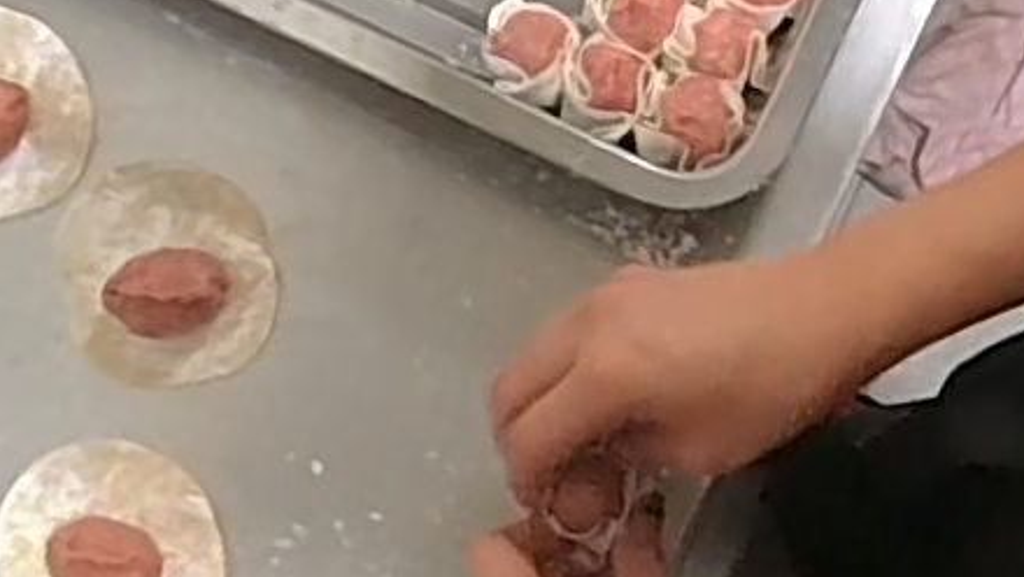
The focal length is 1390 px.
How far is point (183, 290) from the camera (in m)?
0.491
